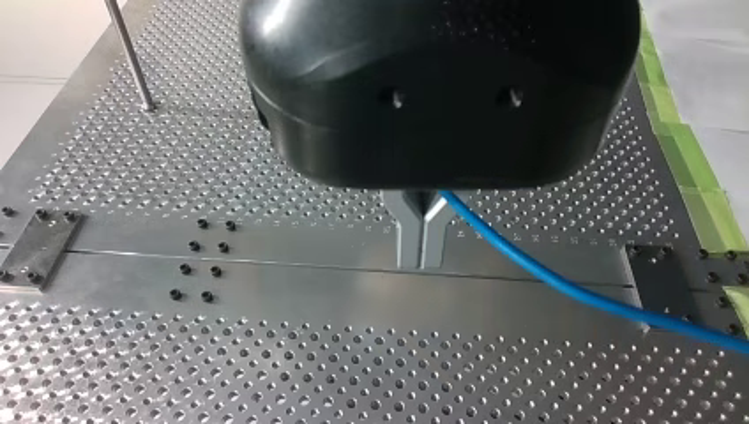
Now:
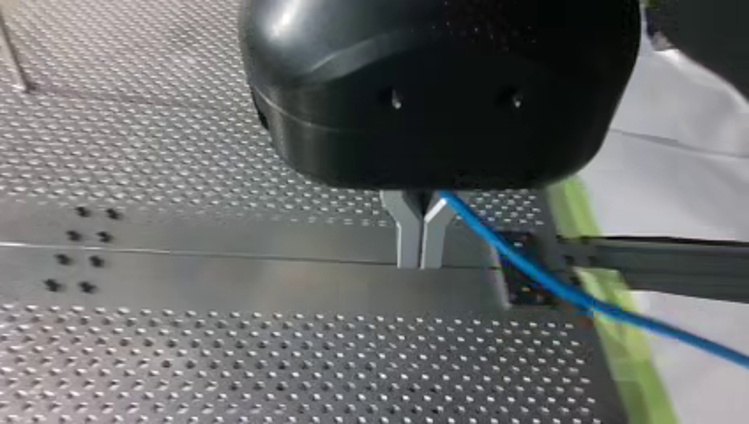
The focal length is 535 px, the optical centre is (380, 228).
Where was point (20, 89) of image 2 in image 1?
[144, 108]
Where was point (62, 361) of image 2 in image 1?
[186, 369]
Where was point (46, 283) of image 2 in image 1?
[172, 293]
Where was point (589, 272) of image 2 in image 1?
[739, 293]
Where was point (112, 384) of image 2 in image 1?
[232, 395]
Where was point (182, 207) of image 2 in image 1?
[297, 219]
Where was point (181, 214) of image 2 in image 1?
[295, 226]
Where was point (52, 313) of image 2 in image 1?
[176, 322]
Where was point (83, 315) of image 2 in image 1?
[205, 324]
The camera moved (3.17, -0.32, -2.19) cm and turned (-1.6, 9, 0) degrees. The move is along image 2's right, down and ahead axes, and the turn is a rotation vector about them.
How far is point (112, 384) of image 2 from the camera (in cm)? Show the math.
Same point in image 1: (232, 395)
Lens distortion: small
Without the rotation = (232, 395) rotated by (1.6, -9, 0) degrees = (138, 388)
Parallax in x = 138 − 112 = 26 px
Pixels from centre = 138 − 380 = -242 px
Depth = (focal length × move right − pixels from centre × move ahead) ÷ parallax = (535 × 3.17 − (-242) × (-2.19)) ÷ 26 = (1695.95 − 529.98) ÷ 26 = 1165.97 ÷ 26 = 44.8 cm
